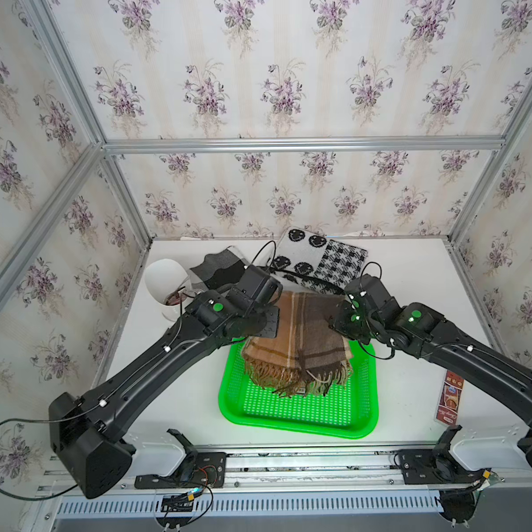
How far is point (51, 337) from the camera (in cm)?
78.5
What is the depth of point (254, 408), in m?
0.84
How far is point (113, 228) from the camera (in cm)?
106.6
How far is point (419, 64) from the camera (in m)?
0.84
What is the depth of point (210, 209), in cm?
117.3
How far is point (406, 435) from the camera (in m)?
0.81
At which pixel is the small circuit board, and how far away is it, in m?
(176, 501), 0.721 m
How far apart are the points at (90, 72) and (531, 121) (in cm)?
118.7
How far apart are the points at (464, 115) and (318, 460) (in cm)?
101.0
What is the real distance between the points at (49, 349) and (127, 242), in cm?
46.6
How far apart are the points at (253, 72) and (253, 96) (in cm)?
6.1
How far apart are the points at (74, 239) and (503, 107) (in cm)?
125.5
